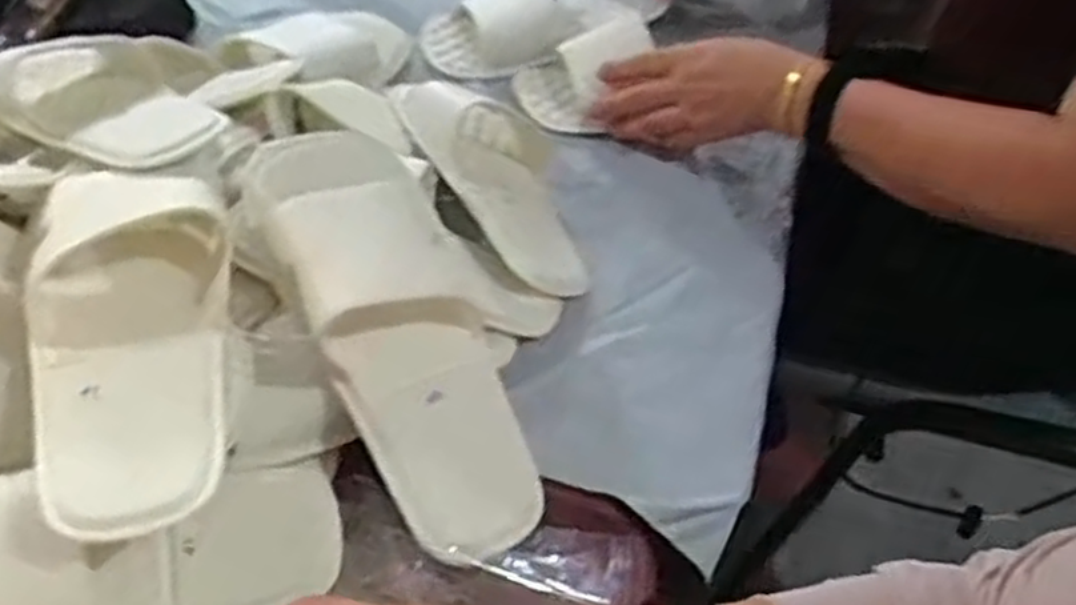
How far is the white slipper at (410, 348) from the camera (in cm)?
61.3
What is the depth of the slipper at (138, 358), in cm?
54.1
